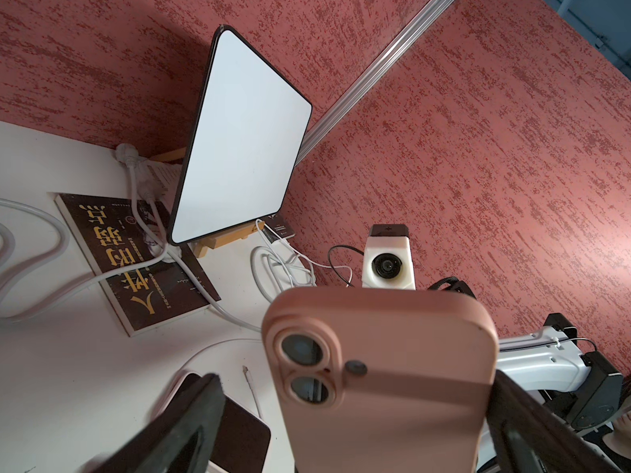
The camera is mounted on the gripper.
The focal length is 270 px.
Q1. Point to a dark phone.
A1. column 238, row 434

